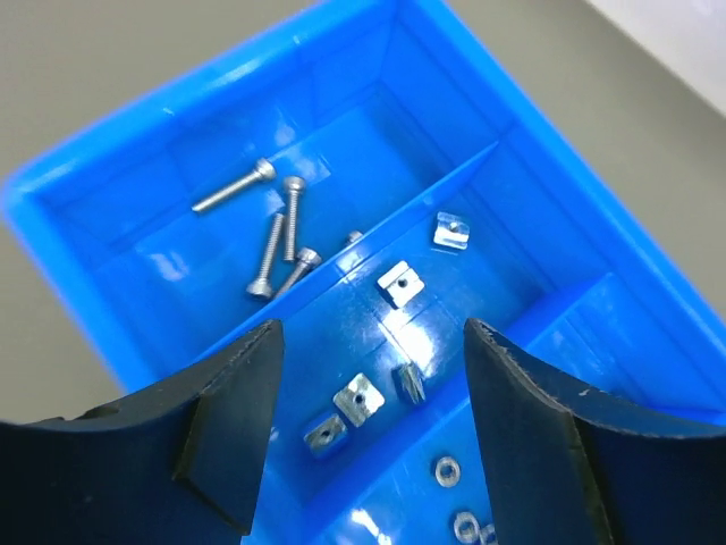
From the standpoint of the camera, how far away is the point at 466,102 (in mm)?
214

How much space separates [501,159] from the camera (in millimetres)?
219

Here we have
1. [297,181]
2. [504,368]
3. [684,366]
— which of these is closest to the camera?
[504,368]

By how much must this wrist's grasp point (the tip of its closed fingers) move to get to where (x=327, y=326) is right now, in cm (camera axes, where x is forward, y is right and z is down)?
(9.0, -2.3, 0.9)

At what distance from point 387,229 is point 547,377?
0.133 metres

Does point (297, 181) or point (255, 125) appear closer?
point (255, 125)

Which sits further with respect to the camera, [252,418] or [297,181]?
[297,181]

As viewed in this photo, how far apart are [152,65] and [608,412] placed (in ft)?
0.968

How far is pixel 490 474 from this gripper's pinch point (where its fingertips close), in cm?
5.7

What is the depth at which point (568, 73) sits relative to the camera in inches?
12.09

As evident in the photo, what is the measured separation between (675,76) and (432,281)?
250mm

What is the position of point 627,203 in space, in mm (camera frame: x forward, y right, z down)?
(289, 171, -46)

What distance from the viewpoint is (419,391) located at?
23.3cm

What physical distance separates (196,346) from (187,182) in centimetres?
8.3

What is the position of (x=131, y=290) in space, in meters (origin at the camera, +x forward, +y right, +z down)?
(0.197, -0.107, 0.008)

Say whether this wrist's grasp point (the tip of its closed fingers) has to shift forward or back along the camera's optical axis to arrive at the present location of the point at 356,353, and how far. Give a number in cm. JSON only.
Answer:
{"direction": "forward", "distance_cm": 8.9}

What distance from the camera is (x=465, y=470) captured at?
9.18 inches

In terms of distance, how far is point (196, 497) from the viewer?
0.261 feet

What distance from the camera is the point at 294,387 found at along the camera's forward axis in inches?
9.02

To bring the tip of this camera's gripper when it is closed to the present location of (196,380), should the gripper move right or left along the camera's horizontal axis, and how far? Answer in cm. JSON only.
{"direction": "left", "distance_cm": 3.7}

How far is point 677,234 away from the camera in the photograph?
0.950 feet

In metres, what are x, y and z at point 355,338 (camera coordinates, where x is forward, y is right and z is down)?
(0.240, -0.007, 0.035)

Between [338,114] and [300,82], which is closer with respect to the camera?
[300,82]

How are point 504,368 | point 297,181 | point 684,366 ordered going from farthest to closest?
1. point 297,181
2. point 684,366
3. point 504,368

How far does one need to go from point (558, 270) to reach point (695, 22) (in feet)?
0.855

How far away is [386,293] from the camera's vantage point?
0.244 meters

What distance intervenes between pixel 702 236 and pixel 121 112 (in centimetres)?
34.3
